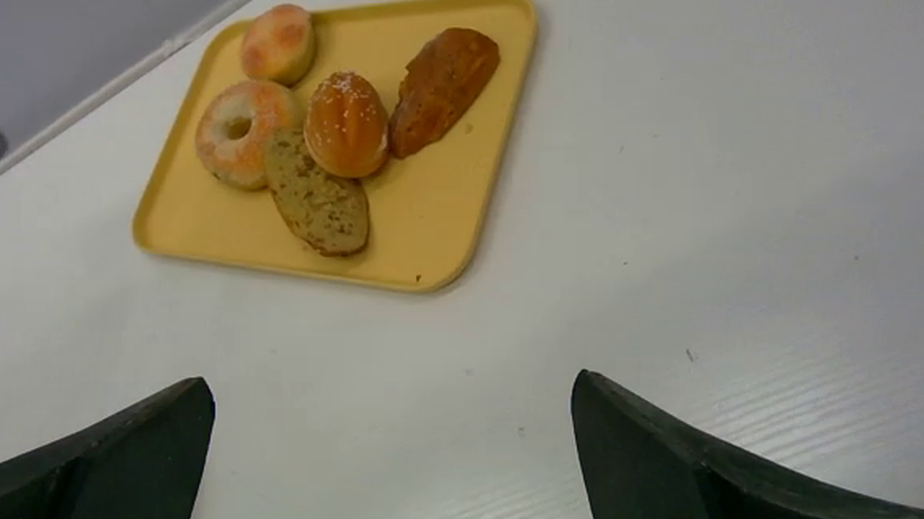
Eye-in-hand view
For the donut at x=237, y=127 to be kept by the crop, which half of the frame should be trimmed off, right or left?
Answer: right
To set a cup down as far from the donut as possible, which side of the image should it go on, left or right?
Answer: right
